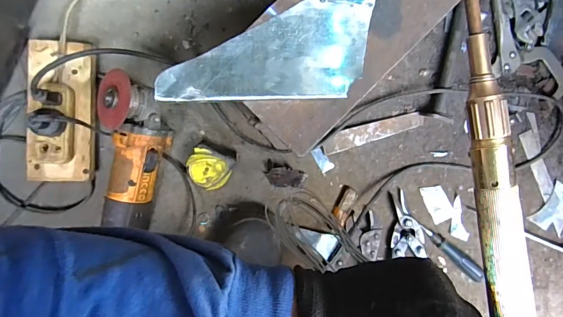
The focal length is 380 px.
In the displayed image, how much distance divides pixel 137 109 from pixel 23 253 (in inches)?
14.56

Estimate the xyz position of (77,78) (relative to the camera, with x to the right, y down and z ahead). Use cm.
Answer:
(-28.8, -11.6, 60.6)

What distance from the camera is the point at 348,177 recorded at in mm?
634

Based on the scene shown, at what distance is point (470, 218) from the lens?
25.37 inches

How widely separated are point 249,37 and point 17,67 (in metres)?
0.445

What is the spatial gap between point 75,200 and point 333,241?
406 mm

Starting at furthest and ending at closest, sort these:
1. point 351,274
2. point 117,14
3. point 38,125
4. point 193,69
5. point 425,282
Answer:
1. point 117,14
2. point 38,125
3. point 193,69
4. point 351,274
5. point 425,282

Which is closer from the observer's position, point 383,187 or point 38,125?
point 38,125

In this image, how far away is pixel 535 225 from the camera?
0.642 metres

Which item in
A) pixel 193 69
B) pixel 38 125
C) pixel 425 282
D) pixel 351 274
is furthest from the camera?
pixel 38 125

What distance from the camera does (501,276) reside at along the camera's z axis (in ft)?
0.728

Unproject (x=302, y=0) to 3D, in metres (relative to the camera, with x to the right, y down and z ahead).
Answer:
(0.022, -0.150, 0.361)

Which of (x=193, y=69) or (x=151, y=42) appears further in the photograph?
(x=151, y=42)

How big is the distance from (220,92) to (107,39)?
1.152 ft

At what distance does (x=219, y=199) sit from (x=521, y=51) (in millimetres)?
563

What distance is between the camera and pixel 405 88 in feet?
2.022

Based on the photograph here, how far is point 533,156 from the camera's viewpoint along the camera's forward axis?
2.057ft

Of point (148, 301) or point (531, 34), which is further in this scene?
point (531, 34)

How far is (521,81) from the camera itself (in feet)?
2.006

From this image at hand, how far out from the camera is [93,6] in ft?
2.020

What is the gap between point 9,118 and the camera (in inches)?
25.24

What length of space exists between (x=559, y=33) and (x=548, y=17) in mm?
35

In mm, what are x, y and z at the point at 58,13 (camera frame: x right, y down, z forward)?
(-325, -217, 627)
